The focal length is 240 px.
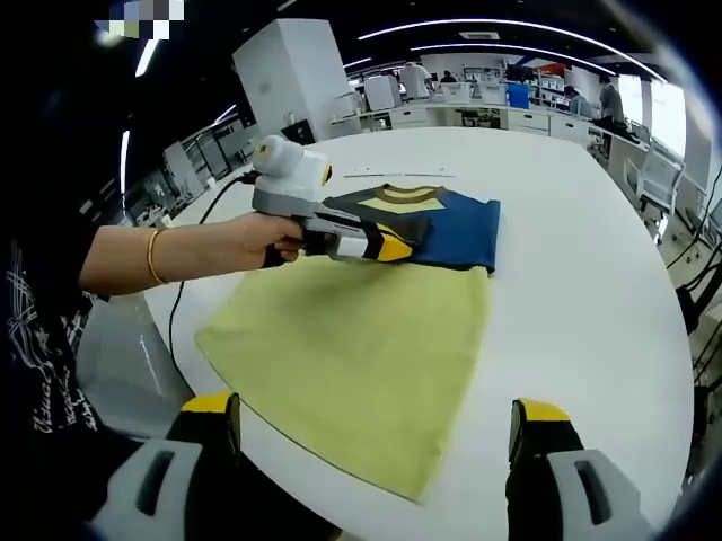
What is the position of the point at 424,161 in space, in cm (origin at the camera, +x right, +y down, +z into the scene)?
(13.3, -32.4, 53.8)

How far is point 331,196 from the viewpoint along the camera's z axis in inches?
19.82

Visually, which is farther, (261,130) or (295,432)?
(261,130)

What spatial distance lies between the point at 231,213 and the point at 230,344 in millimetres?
583

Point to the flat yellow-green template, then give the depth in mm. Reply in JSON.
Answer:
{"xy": [350, 351], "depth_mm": 226}

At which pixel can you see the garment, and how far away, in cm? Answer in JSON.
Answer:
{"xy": [451, 225], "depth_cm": 31.4}

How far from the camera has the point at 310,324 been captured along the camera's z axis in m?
0.261

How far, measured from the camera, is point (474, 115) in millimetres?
3211

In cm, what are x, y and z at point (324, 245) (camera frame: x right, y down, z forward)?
(-4.9, -4.4, 23.6)

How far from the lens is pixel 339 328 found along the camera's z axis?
0.813ft

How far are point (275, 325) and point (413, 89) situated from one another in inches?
181.71

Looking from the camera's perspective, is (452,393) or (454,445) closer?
(454,445)

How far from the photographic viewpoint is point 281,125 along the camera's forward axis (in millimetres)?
2397

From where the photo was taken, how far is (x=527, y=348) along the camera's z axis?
17.8cm

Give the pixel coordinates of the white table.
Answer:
(587,282)

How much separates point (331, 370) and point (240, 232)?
156 mm

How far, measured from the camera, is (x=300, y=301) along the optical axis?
29.1 cm

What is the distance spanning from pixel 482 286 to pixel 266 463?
277mm

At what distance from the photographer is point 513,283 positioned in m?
0.230

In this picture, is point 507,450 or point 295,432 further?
point 295,432
